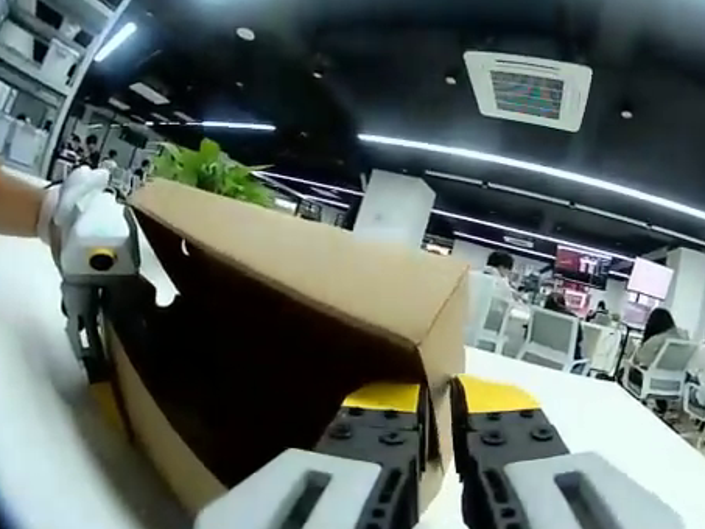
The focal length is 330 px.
- Depth of the spot at (522, 86) from the viewer (m)? Number only.
= 2.05
- I'd like the distance from the camera to the spot at (357, 181). Answer in m. Number only.
= 4.86
- depth from camera for the spot at (556, 229)
Answer in m. Number only.
= 4.19
- Tell me: the spot at (676, 223) or the spot at (564, 346), which is nearer the camera?
= spot at (564, 346)
- Quick one: depth of the spot at (645, 140) (m)? Number only.
= 1.92
- What's the camera's distance to the spot at (469, 44) (m)? Number only.
= 1.92
